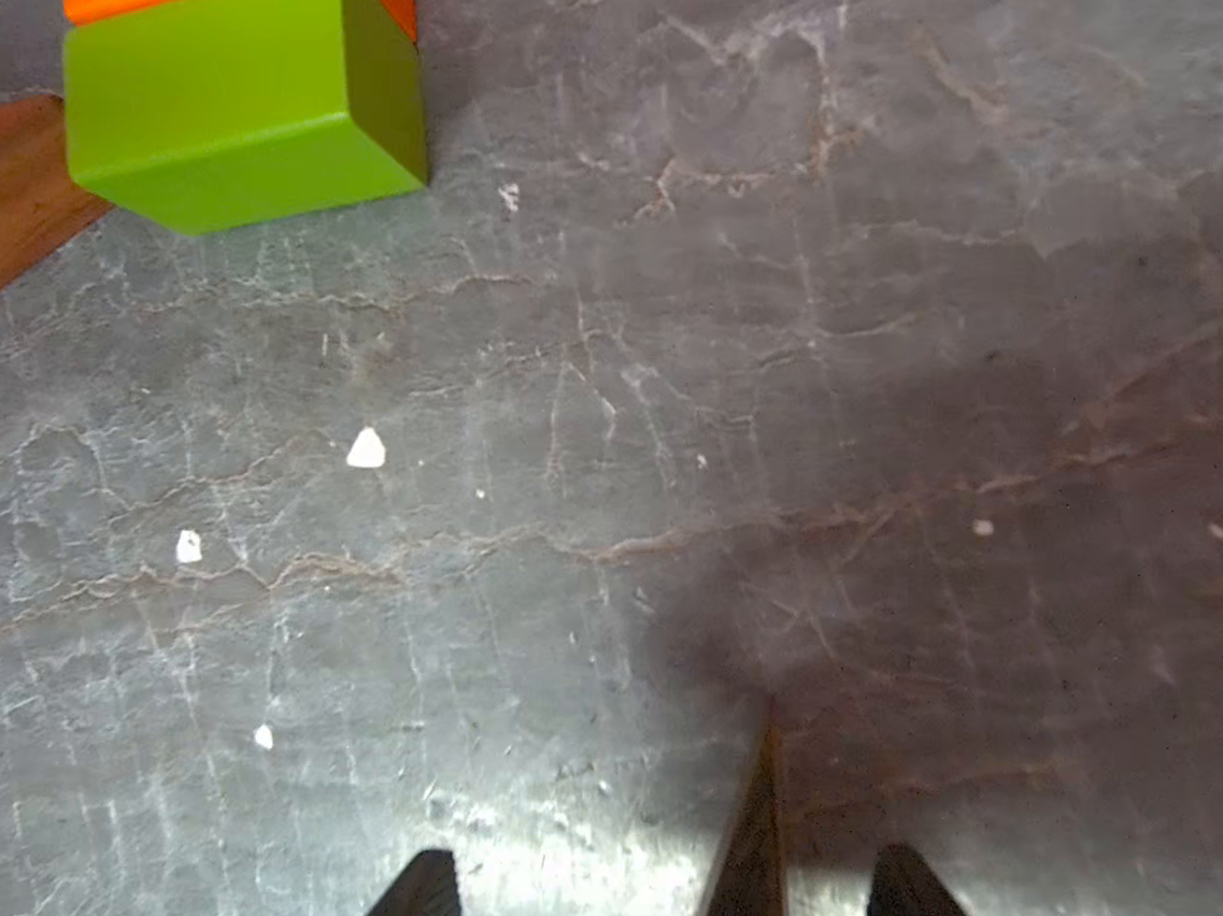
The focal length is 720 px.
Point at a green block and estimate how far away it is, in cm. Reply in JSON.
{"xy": [246, 92], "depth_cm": 13.2}
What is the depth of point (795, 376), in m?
0.141
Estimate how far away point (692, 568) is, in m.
0.143
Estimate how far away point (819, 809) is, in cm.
13.7
